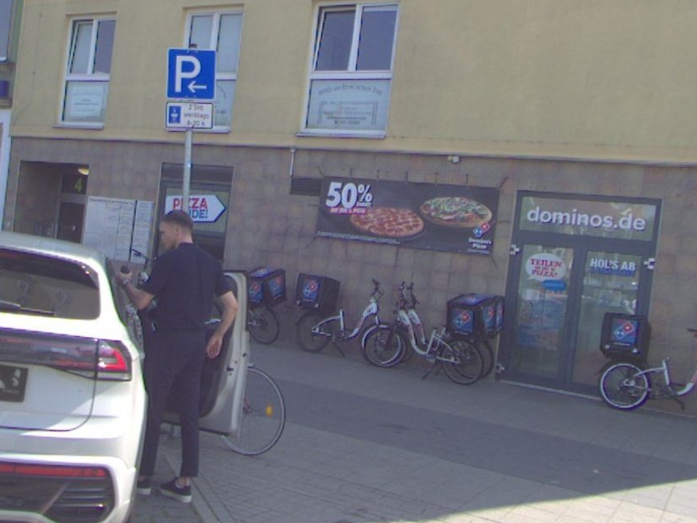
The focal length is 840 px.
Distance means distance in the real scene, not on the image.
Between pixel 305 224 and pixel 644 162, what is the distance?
5.31m

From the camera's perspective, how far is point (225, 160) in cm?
1521

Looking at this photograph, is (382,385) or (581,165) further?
(581,165)

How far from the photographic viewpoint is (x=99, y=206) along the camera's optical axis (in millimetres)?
16344

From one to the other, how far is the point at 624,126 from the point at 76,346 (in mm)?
10571

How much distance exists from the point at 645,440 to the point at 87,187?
13.9m

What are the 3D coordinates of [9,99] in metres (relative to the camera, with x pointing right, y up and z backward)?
(-7.34, 3.41, -17.44)

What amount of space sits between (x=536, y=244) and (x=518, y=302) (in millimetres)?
877

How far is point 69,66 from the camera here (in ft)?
55.8

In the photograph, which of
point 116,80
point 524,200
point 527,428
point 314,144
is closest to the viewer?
point 527,428

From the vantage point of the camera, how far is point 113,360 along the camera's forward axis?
136 inches

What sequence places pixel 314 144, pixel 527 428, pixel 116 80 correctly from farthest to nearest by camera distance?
pixel 116 80, pixel 314 144, pixel 527 428

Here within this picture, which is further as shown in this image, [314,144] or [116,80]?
[116,80]

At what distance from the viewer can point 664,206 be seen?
12.3 meters

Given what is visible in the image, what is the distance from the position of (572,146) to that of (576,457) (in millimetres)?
5592

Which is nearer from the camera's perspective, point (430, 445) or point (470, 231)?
point (430, 445)

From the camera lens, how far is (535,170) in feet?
42.6

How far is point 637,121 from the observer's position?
1239 cm

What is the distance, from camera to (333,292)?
13.9 metres

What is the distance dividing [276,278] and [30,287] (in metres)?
10.4

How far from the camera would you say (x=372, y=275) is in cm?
1395

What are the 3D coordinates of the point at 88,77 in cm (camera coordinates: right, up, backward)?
(-532, 362, -1668)

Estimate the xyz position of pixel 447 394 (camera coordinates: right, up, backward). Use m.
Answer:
(1.26, -1.67, -11.20)
